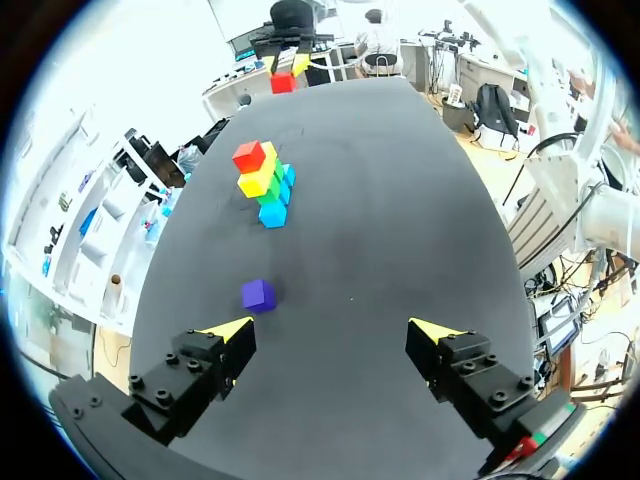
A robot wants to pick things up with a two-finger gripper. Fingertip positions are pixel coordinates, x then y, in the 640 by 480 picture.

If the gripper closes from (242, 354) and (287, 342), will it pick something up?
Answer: No

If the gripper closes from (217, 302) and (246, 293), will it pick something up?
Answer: No

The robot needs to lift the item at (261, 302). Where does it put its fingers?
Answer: [[241, 306], [285, 291]]

